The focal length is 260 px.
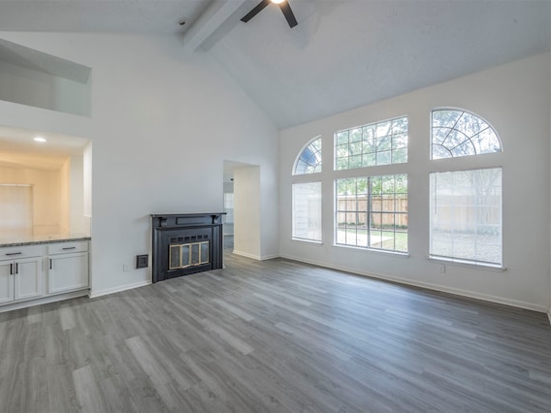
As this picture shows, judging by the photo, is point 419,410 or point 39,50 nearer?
point 419,410

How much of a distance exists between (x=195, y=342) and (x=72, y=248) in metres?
2.45

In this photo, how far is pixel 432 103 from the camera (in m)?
4.12

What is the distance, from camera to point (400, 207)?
177 inches

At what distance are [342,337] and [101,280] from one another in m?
3.42

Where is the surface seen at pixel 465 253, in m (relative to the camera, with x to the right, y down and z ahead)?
(2.74, 0.68, 3.88)

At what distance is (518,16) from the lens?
3.05 metres

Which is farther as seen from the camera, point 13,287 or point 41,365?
point 13,287

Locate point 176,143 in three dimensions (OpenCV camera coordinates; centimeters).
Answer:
(-182, -114, 456)

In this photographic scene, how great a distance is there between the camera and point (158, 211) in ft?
14.2

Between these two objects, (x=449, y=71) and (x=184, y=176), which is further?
(x=184, y=176)

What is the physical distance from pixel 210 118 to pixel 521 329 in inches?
214

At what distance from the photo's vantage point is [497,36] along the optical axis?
3.27 metres

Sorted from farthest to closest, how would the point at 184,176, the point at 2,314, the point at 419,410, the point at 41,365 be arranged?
the point at 184,176 > the point at 2,314 > the point at 41,365 > the point at 419,410

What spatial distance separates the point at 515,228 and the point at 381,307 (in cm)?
203

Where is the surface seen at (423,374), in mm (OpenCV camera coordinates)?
(1151, 1318, 2071)

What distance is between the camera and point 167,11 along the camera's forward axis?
362 cm

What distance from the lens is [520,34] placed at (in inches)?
126

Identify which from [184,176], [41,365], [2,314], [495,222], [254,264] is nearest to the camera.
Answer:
[41,365]

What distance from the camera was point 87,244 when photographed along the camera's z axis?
142 inches

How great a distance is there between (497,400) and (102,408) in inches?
104

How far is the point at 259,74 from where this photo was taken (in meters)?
5.13

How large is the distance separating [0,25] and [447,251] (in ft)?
21.5
